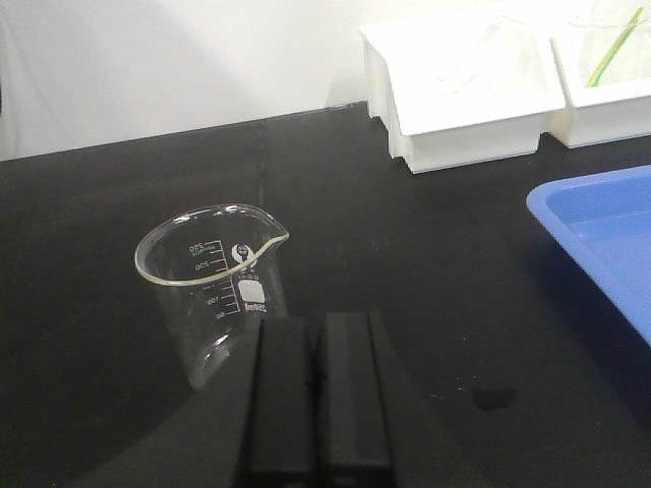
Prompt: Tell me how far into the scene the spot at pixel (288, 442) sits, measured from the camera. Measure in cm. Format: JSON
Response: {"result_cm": 7.7}

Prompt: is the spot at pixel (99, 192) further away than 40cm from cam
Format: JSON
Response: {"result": true}

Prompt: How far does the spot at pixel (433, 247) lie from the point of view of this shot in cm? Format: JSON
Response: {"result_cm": 39.9}

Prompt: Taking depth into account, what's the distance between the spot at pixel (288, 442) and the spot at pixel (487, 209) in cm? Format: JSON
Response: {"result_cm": 39.3}

